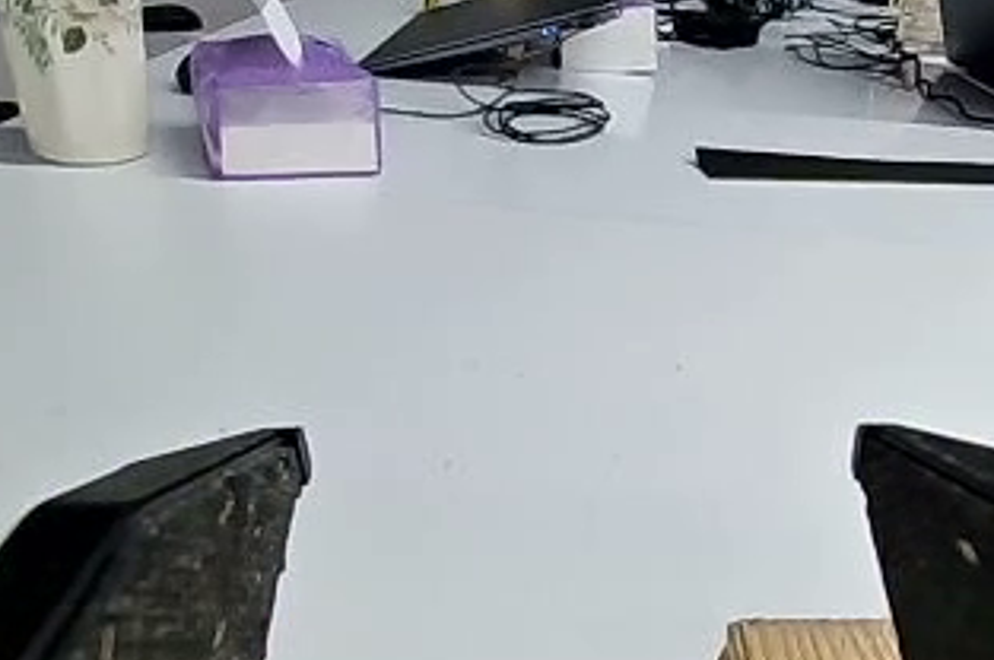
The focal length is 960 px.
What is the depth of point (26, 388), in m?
0.35
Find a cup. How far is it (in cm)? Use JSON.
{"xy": [65, 14], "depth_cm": 52.5}
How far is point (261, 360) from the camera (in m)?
0.38
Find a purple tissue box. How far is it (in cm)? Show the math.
Pixel: (287, 103)
Opposite edges: (196, 107), (377, 102)
Size in pixels = sqrt((377 - 196)^2 + (107 - 102)^2) = 181 px
True size: about 10.3 cm
Distance = focal length * true size / size in pixels = 960 * 10.3 / 181 = 54.6 cm
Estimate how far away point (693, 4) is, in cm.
129.6
